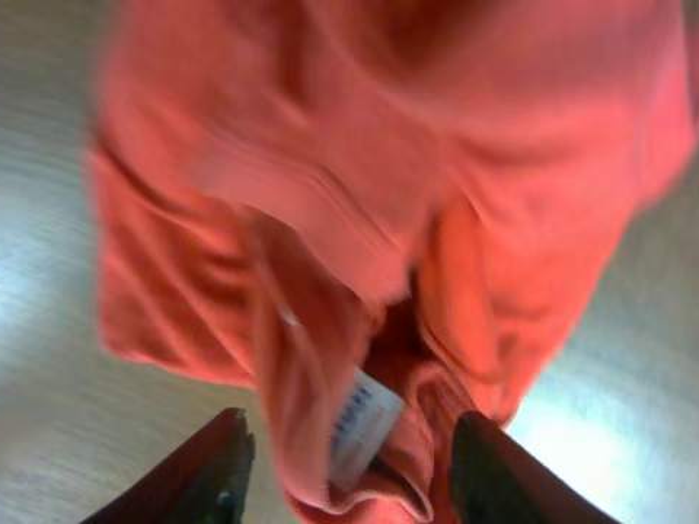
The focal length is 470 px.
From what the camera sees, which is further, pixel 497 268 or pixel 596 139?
pixel 497 268

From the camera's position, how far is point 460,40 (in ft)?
0.505

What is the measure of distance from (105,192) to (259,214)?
0.228 feet

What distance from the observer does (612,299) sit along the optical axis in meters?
0.206

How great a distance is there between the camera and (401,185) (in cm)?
17.3

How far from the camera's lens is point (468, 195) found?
0.568 ft

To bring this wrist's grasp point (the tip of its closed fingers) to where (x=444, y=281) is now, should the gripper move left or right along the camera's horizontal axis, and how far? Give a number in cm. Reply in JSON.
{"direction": "right", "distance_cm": 3.7}

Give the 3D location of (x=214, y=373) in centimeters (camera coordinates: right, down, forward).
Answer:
(-6.5, 5.3, 22.7)

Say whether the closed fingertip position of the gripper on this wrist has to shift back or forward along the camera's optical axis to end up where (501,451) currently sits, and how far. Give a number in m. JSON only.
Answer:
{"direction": "back", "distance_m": 0.022}

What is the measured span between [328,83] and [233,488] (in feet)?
0.433

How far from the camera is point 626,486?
0.231 meters

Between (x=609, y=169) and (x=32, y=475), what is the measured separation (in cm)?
33.0

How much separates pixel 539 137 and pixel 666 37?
53mm

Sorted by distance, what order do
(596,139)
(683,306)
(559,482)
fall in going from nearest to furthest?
(559,482) → (596,139) → (683,306)

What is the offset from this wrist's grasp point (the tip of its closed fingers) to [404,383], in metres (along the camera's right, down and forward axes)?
(0.022, 0.015, 0.097)

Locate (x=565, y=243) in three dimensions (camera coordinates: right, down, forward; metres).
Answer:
(0.082, -0.007, 0.179)

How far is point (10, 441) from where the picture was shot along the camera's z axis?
26.3 cm

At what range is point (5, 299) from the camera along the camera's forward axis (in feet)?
0.782

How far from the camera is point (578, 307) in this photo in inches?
7.94

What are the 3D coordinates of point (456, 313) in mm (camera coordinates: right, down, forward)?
(42, 20, 186)

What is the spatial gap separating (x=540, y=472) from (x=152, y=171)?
175 mm

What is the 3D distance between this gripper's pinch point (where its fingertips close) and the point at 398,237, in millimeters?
95

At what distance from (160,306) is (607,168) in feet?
0.622

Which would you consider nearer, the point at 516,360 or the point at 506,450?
the point at 506,450

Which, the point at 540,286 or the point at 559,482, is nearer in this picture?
the point at 559,482

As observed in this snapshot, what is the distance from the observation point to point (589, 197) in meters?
0.168

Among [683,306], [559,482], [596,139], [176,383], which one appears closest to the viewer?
[559,482]
